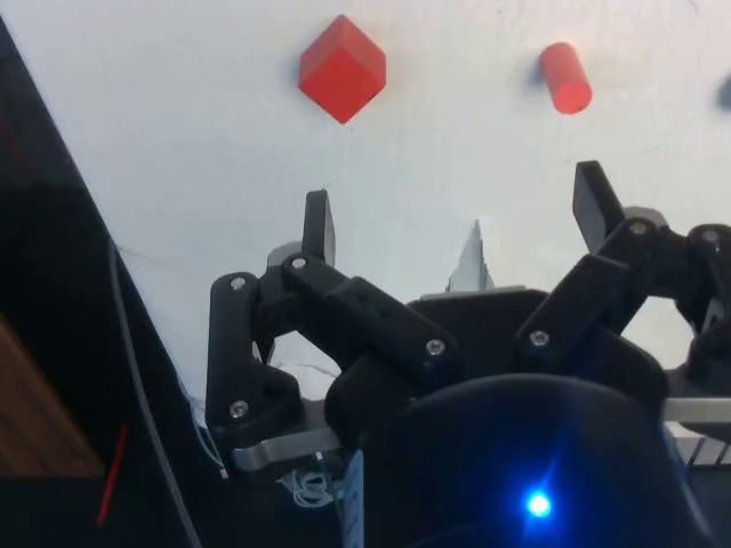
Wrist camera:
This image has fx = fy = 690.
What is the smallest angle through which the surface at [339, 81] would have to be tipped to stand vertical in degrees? approx. 88 deg
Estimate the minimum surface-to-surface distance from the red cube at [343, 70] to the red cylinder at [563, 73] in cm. approx. 12.2 cm
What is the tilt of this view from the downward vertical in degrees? approx. 46 deg
